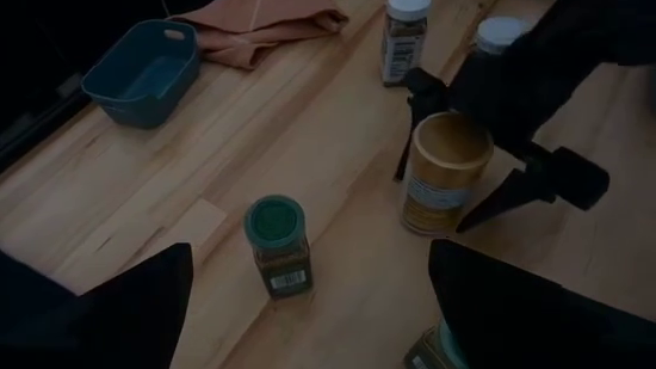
> Relative to the gripper, how far over to the left or right is the white-lidded jars at (501, 36)?
(A) right 19.9 cm (B) left 19.9 cm
A
> Where along the depth axis is the white-lidded jars at (501, 36), counting from the camera?
(A) 35.8 cm (B) 59.6 cm
A
